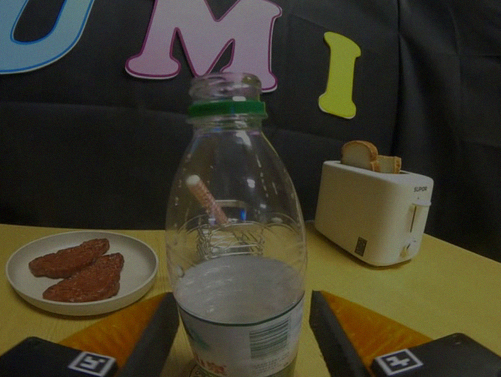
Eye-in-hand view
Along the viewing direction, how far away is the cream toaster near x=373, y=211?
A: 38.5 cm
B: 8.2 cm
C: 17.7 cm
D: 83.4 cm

A: 38.5 cm

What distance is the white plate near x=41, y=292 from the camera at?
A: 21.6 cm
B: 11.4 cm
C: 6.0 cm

A: 21.6 cm

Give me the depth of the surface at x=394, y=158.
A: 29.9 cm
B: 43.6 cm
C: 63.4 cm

B: 43.6 cm

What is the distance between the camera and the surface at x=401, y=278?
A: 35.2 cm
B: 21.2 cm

A: 35.2 cm

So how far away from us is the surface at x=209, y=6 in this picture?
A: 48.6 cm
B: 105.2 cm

A: 48.6 cm

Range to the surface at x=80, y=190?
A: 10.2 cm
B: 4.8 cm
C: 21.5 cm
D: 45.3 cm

D: 45.3 cm

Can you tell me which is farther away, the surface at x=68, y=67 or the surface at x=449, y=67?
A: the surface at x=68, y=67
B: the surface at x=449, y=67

B: the surface at x=449, y=67

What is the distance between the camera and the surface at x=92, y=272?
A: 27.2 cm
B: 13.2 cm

A: 27.2 cm

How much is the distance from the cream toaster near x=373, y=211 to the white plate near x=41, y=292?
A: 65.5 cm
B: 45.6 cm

B: 45.6 cm

